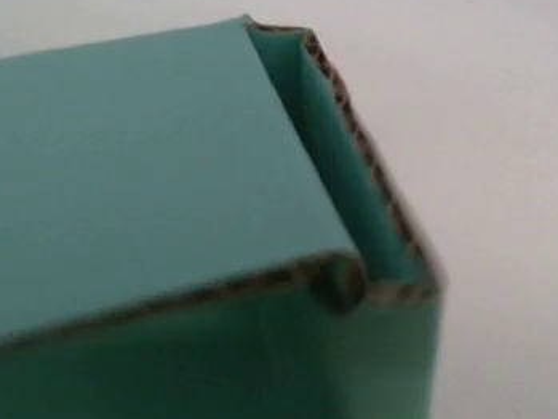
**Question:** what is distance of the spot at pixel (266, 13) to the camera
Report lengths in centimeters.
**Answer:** 31.3 centimeters

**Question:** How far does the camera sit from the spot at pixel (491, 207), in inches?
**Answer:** 10.7 inches

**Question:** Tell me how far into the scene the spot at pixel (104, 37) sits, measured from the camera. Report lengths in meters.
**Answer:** 0.286 meters

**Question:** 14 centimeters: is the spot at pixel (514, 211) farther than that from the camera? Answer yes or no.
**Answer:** yes

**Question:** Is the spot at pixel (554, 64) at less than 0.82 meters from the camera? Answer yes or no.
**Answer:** yes

